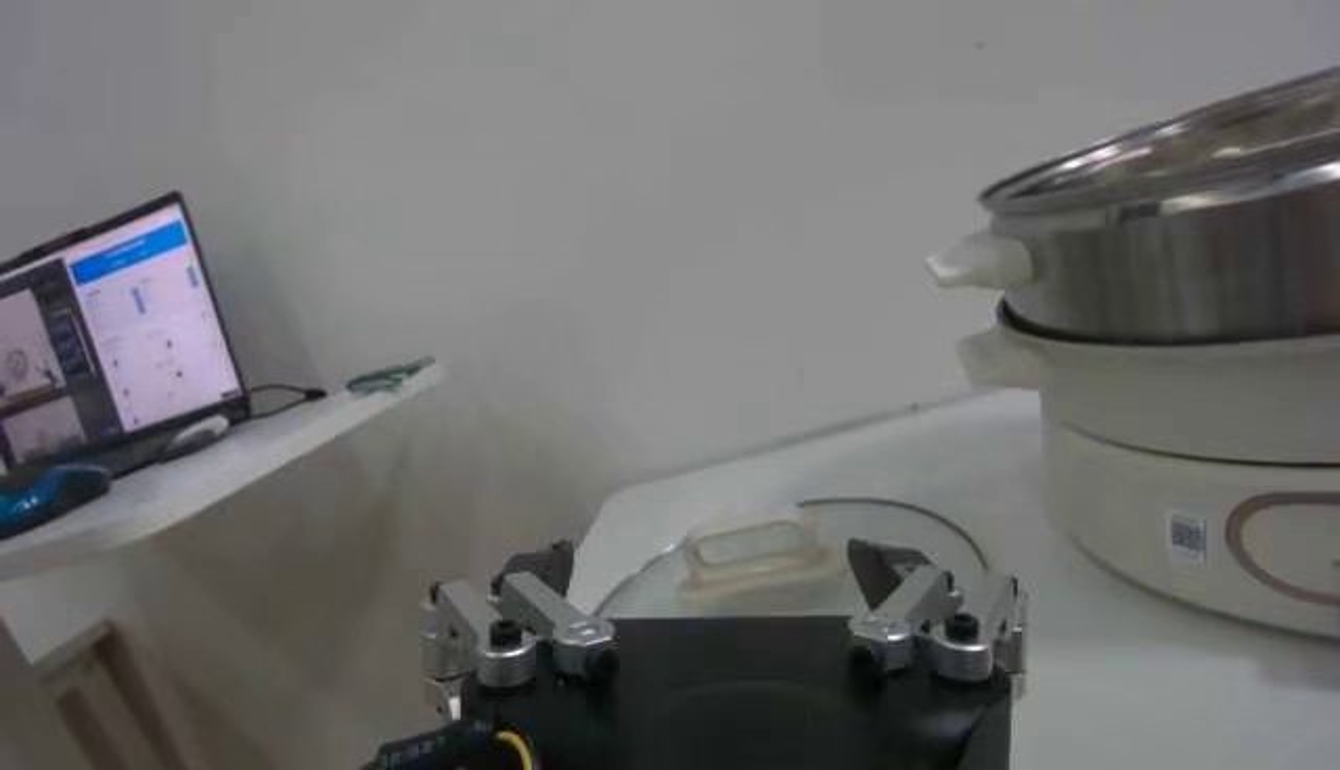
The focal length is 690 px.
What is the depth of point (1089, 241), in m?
0.308
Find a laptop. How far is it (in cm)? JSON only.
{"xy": [118, 365], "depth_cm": 76.7}
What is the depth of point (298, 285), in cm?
79.2
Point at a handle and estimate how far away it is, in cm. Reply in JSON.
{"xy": [989, 262], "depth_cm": 36.0}
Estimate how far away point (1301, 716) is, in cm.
27.4
